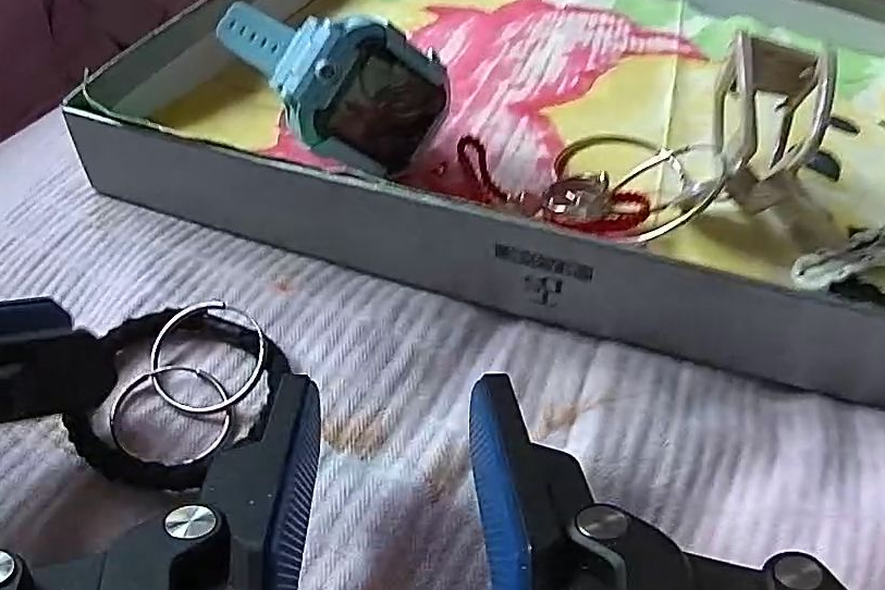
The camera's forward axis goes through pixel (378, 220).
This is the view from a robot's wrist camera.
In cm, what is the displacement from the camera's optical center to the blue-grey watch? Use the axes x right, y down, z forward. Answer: (-0.6, -3.6, 18.8)
